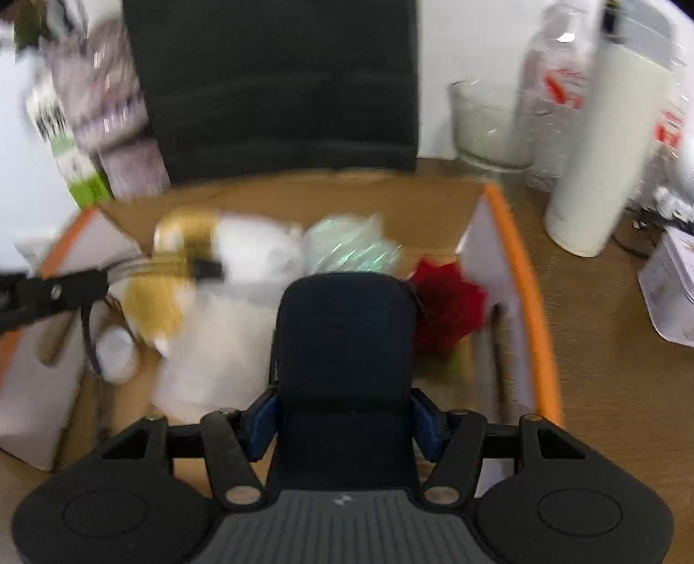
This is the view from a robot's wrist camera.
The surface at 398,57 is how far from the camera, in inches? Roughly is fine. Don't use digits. Eight inches.
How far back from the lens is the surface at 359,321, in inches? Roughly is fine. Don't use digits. Four inches.
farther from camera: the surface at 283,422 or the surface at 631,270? The surface at 631,270.
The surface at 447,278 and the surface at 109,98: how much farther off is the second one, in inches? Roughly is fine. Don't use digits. Two inches.
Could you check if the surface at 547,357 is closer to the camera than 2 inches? No.
